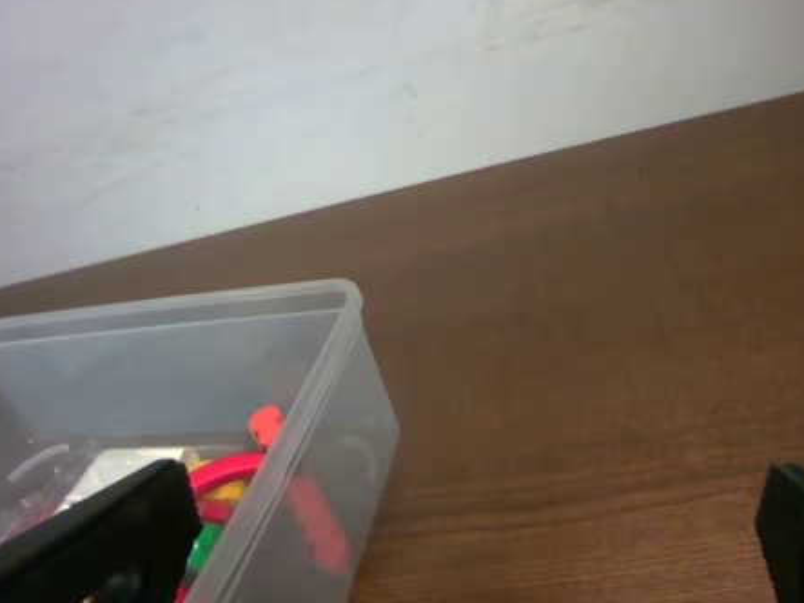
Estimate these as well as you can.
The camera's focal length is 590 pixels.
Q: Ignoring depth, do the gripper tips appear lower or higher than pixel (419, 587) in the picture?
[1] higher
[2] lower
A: 1
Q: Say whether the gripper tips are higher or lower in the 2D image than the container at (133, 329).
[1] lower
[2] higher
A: 1
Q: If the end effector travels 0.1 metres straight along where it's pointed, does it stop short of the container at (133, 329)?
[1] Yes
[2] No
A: 1
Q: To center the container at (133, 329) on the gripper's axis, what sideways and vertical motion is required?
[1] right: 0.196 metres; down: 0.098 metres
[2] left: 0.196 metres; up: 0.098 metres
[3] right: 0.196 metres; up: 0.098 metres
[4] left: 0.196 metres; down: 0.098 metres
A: 4
